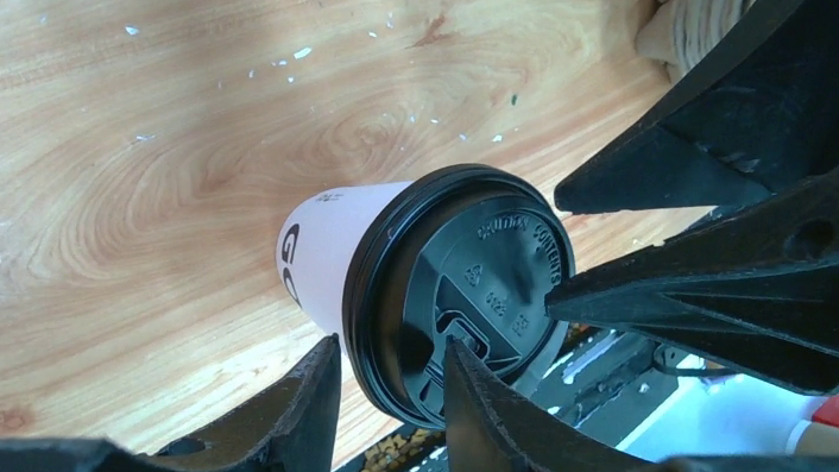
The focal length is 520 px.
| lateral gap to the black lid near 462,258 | 0.8 inches to the right |
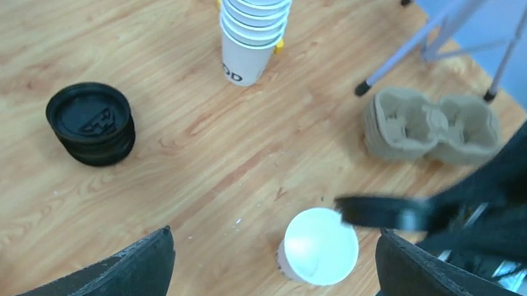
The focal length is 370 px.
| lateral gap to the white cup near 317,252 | 2.2 inches to the right |
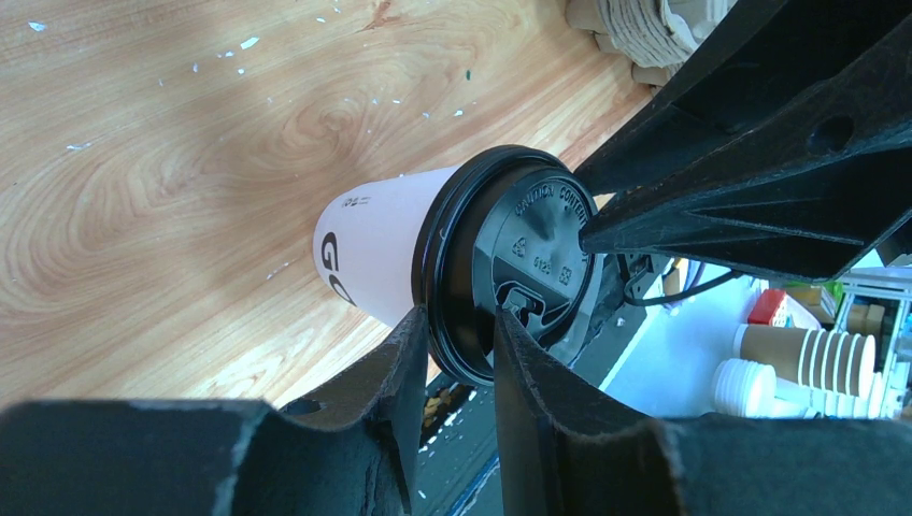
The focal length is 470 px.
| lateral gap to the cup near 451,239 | 0.1 inches to the left |
